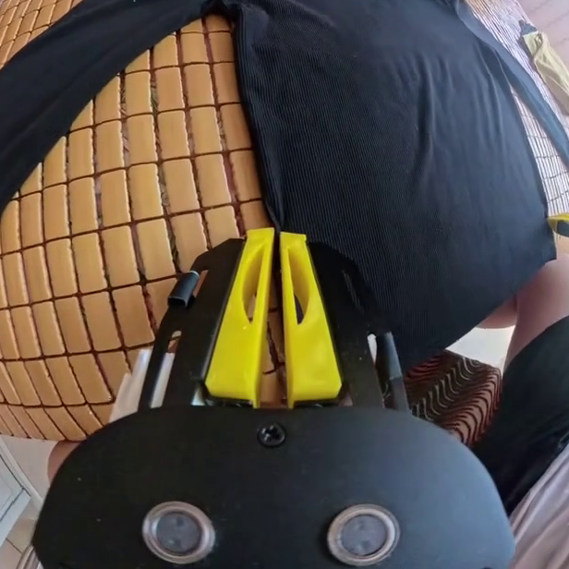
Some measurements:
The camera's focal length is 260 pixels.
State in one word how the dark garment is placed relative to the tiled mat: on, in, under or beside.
On

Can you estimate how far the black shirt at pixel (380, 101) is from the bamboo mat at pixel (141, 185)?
20.7 cm

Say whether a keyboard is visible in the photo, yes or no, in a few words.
No, there's no keyboard.

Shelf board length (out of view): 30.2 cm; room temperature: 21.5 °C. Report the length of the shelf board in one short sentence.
The shelf board is 30.2 cm long.

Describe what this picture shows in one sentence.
A black gripper with yellow fingers is held over a dark ribbed garment spread out on a mat of tan rectangular tiles.

